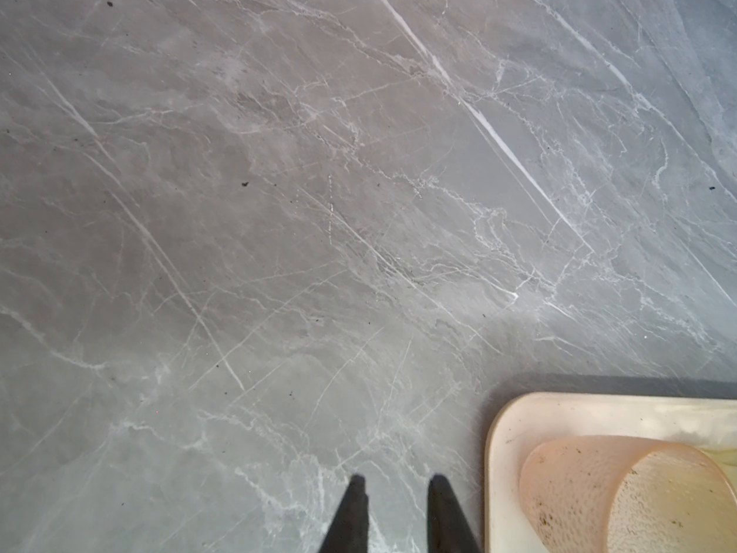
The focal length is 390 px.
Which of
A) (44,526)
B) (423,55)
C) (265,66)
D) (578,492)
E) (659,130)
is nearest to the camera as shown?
(578,492)

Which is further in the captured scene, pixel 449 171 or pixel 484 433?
pixel 449 171

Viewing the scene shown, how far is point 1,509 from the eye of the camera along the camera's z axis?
189 millimetres

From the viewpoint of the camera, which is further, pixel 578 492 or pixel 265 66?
pixel 265 66

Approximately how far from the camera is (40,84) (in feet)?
0.745

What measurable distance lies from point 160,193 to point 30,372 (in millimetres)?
99

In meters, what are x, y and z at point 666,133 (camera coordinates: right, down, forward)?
(0.240, -0.108, 0.298)

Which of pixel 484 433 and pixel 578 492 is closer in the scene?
pixel 578 492

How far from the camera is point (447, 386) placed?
0.755 feet

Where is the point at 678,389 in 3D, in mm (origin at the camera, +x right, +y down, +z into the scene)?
(213, 72, 255)

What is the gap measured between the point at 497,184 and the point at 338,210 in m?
0.110

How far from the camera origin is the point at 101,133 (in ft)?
0.746

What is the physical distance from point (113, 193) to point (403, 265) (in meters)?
0.161

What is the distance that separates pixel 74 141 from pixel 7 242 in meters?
0.058

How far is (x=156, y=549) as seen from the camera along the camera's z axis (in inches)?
7.64

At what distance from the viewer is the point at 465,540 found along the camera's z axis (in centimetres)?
7.2

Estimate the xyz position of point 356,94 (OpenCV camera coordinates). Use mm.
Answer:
(-7, -110, 258)

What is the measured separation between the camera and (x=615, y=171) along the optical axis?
0.925ft

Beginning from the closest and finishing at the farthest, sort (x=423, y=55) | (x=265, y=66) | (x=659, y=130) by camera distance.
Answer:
(x=265, y=66) < (x=423, y=55) < (x=659, y=130)

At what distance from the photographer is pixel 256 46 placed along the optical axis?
0.253 metres

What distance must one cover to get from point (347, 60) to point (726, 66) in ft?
1.119

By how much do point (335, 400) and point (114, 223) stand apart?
145mm

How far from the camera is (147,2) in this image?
0.809 feet
